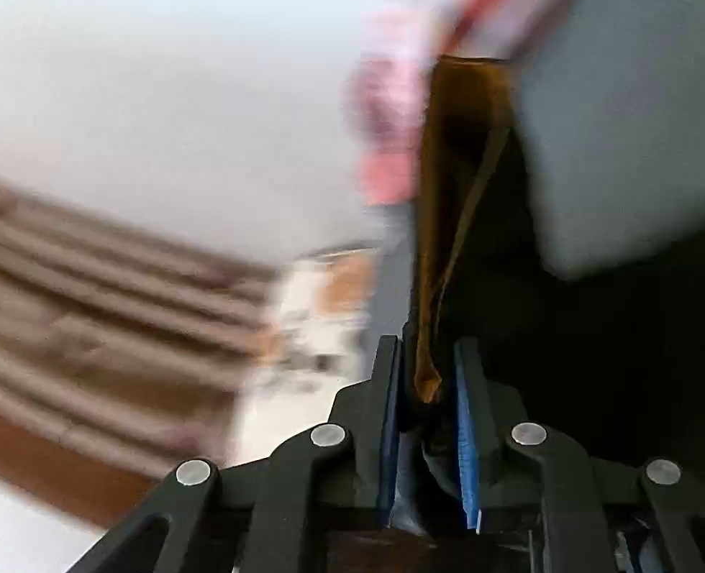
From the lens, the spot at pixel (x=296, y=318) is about 44.2 inches away.
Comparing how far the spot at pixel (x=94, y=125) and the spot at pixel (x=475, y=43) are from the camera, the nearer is the spot at pixel (x=475, y=43).
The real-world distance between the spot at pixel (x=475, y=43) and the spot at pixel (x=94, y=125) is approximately 37.7 inches.
